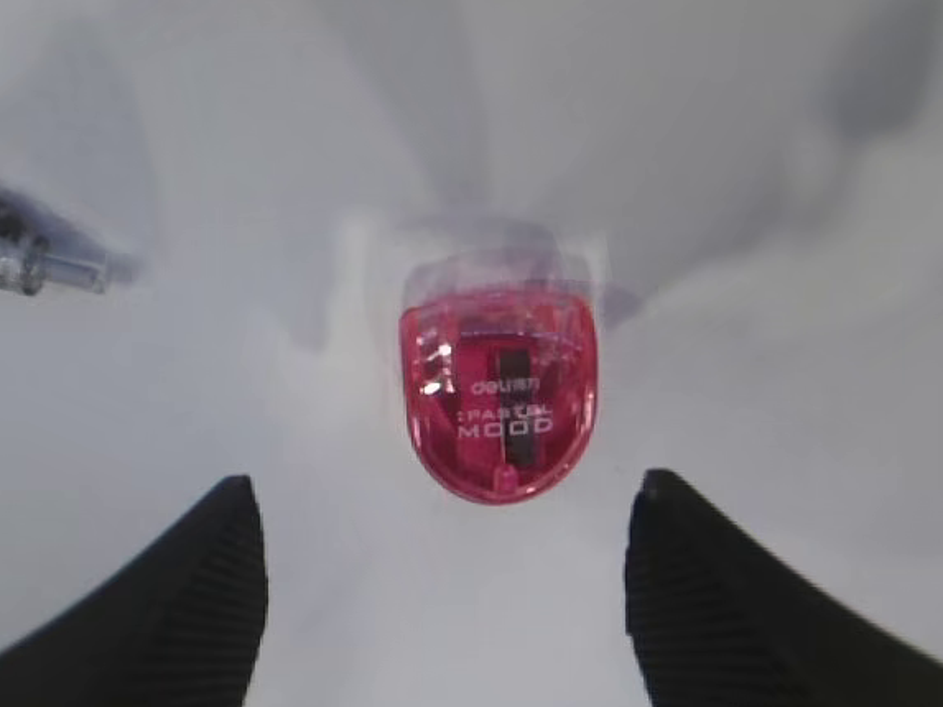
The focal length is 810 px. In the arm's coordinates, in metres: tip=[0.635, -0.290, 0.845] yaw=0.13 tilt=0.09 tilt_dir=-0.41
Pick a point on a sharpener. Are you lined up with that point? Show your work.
Sharpener: pixel (501, 395)
Going straight down, the gripper lands at: (427, 394)
Gap right in the picture: about 0.014 m
Gap up in the picture: about 0.000 m
Picture right, in the arm's axes = (cos(yaw), sin(yaw)) = (cos(0.13), sin(0.13)) = (0.992, 0.130)
Picture up, in the arm's axes = (-sin(yaw), cos(yaw)) = (-0.130, 0.992)
Move = gap right * picture right + gap up * picture up = 0.014 * (0.992, 0.130) + 0.000 * (-0.130, 0.992) = (0.014, 0.002) m
Goal = tip + move = (0.635, -0.290) + (0.014, 0.002) = (0.649, -0.288) m
Length of the move = sqrt(0.014^2 + 0.002^2) = 0.014 m
Lined up (within 0.02 m)? 0.014 < 0.02, so yes
